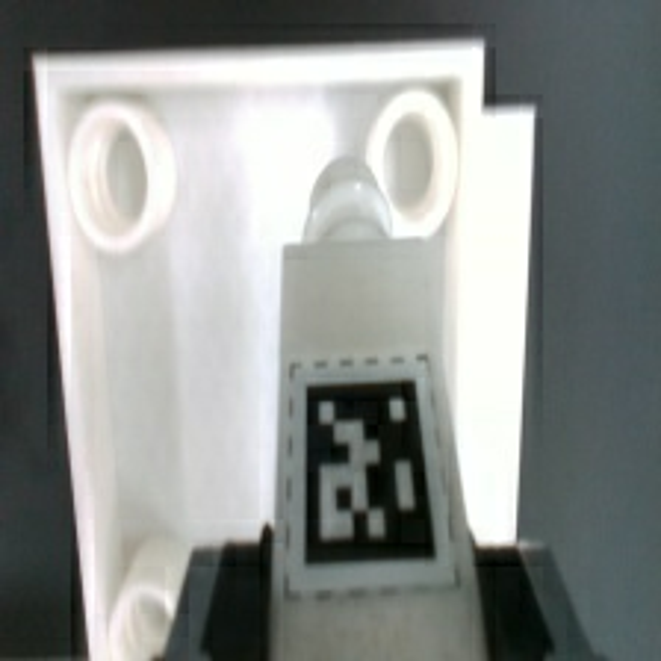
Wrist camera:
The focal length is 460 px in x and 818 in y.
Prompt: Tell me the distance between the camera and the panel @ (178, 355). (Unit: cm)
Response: 21.0

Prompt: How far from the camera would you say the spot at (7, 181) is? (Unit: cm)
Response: 19.7

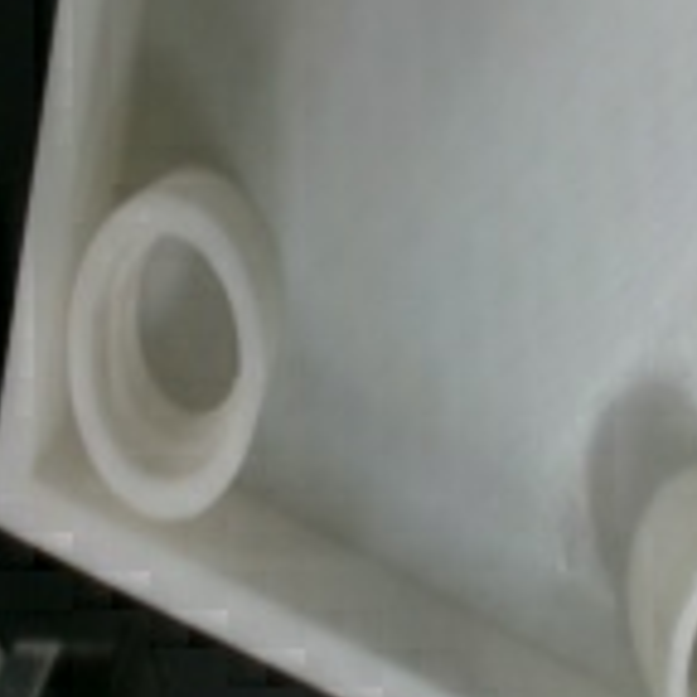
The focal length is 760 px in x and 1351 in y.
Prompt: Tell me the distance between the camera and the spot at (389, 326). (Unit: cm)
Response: 16.0

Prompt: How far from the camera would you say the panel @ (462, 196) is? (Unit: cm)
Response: 15.6

